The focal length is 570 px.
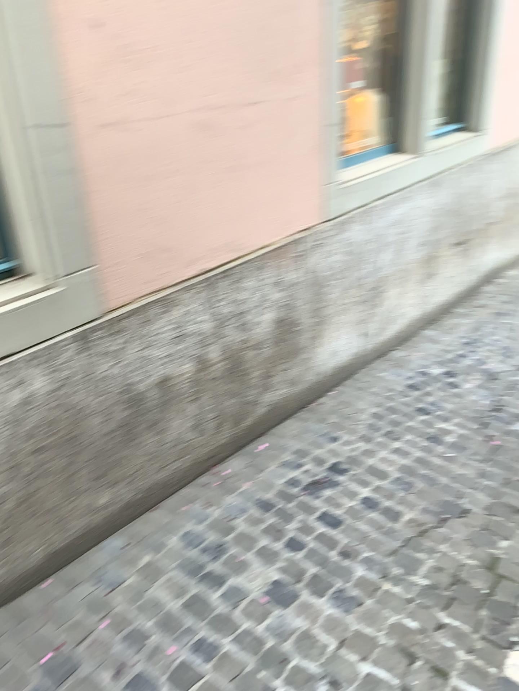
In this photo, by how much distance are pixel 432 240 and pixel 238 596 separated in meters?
2.92

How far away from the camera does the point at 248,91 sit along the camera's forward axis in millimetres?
2227

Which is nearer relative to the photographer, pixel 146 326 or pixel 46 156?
pixel 46 156

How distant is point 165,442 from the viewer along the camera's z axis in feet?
7.57

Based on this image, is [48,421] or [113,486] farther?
[113,486]

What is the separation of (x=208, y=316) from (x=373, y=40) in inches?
80.1

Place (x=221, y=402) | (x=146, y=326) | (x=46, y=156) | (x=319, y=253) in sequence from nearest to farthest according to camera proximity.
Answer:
(x=46, y=156) < (x=146, y=326) < (x=221, y=402) < (x=319, y=253)

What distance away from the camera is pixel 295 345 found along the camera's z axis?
2.91 m

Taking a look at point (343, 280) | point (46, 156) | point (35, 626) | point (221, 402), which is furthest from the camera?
point (343, 280)

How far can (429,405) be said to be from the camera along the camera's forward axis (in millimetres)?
3145

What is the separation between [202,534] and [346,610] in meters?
0.60

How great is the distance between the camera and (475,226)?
421 centimetres

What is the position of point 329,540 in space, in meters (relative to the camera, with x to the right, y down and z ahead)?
(0.27, 0.77, 2.17)

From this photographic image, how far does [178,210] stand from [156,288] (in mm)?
309

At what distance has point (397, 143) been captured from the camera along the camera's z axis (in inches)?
138

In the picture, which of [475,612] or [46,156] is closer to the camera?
[46,156]

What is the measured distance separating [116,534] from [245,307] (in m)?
1.08

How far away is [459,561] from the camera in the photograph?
209 cm

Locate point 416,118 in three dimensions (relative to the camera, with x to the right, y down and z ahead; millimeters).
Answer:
(942, -1310, 3416)

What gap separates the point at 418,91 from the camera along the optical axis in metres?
3.35

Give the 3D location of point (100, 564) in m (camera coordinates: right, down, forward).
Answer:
(-0.56, 0.80, 2.03)

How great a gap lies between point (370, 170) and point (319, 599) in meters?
2.28

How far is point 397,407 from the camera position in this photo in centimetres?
312
